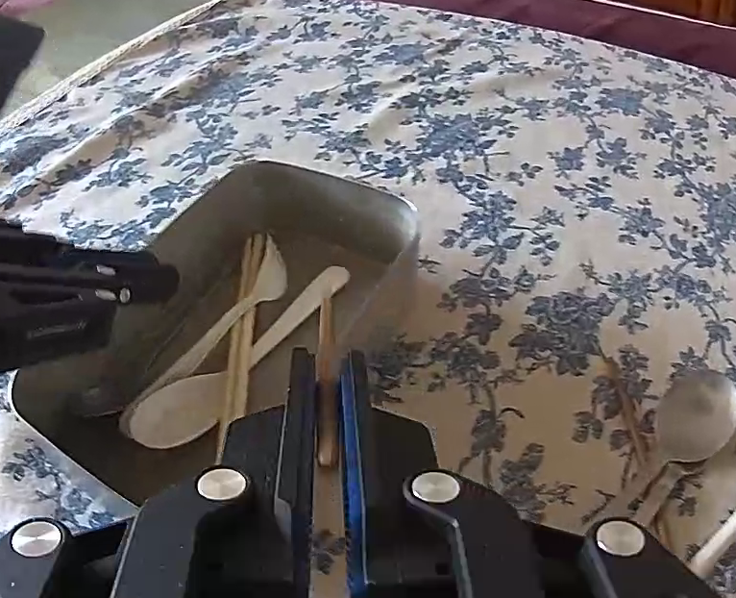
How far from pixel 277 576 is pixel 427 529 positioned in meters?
0.022

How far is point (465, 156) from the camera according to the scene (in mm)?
444

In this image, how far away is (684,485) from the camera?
0.821 ft

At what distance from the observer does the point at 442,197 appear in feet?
1.336

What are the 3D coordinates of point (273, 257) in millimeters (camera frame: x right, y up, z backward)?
(-55, 24, -340)

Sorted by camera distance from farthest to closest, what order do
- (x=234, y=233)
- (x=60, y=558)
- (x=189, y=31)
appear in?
1. (x=189, y=31)
2. (x=234, y=233)
3. (x=60, y=558)

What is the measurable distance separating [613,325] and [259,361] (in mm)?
200

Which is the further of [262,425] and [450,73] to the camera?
[450,73]

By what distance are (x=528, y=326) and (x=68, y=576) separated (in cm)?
29.0

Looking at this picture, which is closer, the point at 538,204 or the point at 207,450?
the point at 207,450

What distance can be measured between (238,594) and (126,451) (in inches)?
8.75

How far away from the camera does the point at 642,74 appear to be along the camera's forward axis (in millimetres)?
554

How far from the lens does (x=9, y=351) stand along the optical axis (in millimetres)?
149

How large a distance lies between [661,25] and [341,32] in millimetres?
722

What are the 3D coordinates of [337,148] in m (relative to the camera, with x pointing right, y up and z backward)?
(-0.023, 0.116, -0.448)

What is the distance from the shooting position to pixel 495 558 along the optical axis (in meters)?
0.069

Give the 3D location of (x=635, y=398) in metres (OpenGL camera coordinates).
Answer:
(0.141, -0.055, -0.288)

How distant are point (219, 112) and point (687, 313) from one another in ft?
1.358

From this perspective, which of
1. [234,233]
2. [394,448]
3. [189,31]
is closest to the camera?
[394,448]

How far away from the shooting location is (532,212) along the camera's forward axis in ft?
1.293

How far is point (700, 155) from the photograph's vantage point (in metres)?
0.448

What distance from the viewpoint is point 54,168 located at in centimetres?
43.7

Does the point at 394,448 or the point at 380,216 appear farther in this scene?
the point at 380,216
